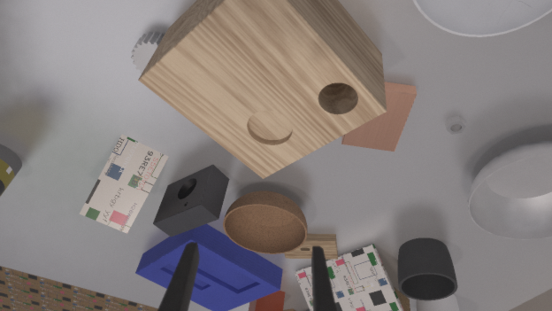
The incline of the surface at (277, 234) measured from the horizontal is 53°.
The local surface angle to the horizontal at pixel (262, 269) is 90°.
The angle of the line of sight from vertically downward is 46°.
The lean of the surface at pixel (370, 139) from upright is 90°.
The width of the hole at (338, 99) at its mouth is 24 millimeters.
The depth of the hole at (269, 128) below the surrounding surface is 5 millimeters.
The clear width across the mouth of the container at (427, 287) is 53 millimeters.
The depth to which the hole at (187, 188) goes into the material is 7 millimeters.
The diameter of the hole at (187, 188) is 25 millimeters.
